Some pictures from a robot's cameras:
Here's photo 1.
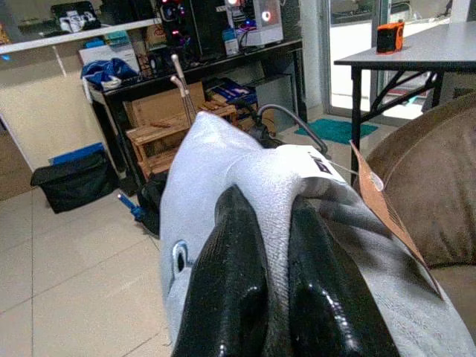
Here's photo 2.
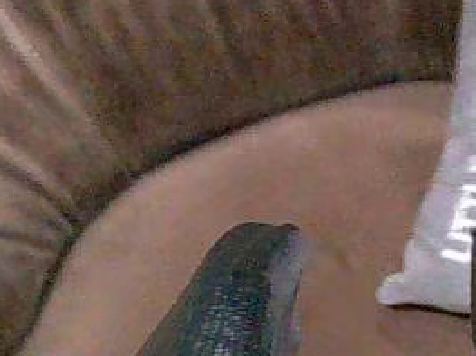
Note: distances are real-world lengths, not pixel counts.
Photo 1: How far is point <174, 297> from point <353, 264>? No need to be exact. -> about 4 inches
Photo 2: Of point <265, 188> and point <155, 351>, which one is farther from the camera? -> point <265, 188>
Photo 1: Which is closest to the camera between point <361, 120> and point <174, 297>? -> point <174, 297>
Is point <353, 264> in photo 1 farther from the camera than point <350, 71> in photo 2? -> no
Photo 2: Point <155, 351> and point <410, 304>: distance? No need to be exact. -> about 20 inches
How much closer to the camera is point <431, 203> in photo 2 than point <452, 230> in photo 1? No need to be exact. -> 4 inches
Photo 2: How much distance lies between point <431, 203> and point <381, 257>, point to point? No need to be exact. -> about 4 inches
